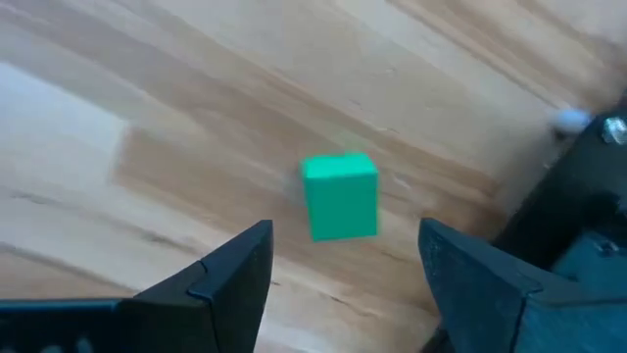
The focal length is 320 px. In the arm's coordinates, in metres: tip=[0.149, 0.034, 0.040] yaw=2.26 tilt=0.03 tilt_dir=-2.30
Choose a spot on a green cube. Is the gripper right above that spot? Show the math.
Green cube: at (340, 176)
Going straight down, the gripper lands at: (343, 199)
Gap right in the picture ≈ -0.001 m
Gap up in the picture ≈ 0.010 m
Picture right, in the arm's axes = (cos(yaw), sin(yaw)) = (cos(2.26), sin(2.26)) = (-0.636, 0.772)
Picture up, in the arm's axes = (-sin(yaw), cos(yaw)) = (-0.772, -0.636)
Move = gap right * picture right + gap up * picture up = -0.001 * (-0.636, 0.772) + 0.010 * (-0.772, -0.636) = (-0.007, -0.007) m
Target = tip + move = (0.149, 0.034) + (-0.007, -0.007) = (0.142, 0.027) m
Distance to move = sqrt((-0.007)^2 + (-0.007)^2) = 0.010 m
Lined up (within 0.02 m)? 0.010 < 0.02, so yes
